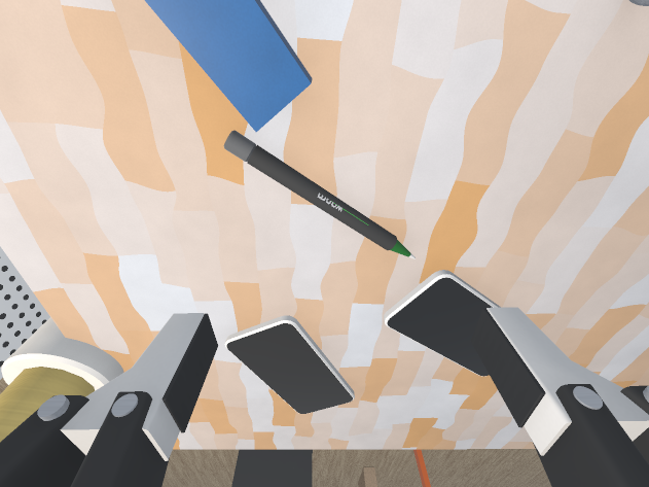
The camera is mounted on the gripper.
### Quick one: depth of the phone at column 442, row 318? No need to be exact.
Its depth is about 23 cm.

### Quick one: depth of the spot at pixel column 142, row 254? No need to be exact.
Its depth is about 20 cm.

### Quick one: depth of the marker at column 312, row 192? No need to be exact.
Its depth is about 16 cm.

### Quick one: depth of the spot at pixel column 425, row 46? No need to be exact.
Its depth is about 13 cm.

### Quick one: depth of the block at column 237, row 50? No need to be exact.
Its depth is about 10 cm.

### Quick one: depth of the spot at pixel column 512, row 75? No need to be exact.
Its depth is about 14 cm.

